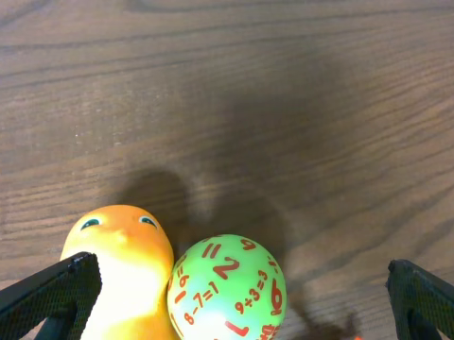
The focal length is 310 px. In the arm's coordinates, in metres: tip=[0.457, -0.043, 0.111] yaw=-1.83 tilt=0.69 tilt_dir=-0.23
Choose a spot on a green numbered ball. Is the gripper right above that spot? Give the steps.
Green numbered ball: at (226, 283)
Going straight down, the gripper lands at: (244, 270)
Error right in the picture ≈ -0.008 m
Error up in the picture ≈ -0.006 m
Picture right, in the arm's axes = (cos(yaw), sin(yaw)) = (cos(-1.83), sin(-1.83)) = (-0.256, -0.967)
Picture up, in the arm's axes = (-sin(yaw), cos(yaw)) = (0.967, -0.256)
Move = error right · picture right + error up · picture up = -0.008 · (-0.256, -0.967) + (-0.006) · (0.967, -0.256) = (-0.004, 0.009) m
Goal = tip + move = (0.457, -0.043) + (-0.004, 0.009) = (0.453, -0.034) m
Length of the move = √((-0.004)² + 0.009²) = 0.010 m
Lined up (within 0.02 m)? 0.010 < 0.02, so yes
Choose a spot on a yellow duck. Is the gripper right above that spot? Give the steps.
Yellow duck: at (118, 232)
Going straight down, the gripper lands at: (244, 270)
Error right in the picture ≈ -0.064 m
Error up in the picture ≈ 0.018 m
Picture right, in the arm's axes = (cos(yaw), sin(yaw)) = (cos(-1.83), sin(-1.83)) = (-0.256, -0.967)
Picture up, in the arm's axes = (-sin(yaw), cos(yaw)) = (0.967, -0.256)
Move = error right · picture right + error up · picture up = -0.064 · (-0.256, -0.967) + 0.018 · (0.967, -0.256) = (0.034, 0.057) m
Goal = tip + move = (0.457, -0.043) + (0.034, 0.057) = (0.491, 0.014) m
Length of the move = √(0.034² + 0.057²) = 0.066 m
Lined up (within 0.02 m)? 0.066 ≥ 0.02, so no
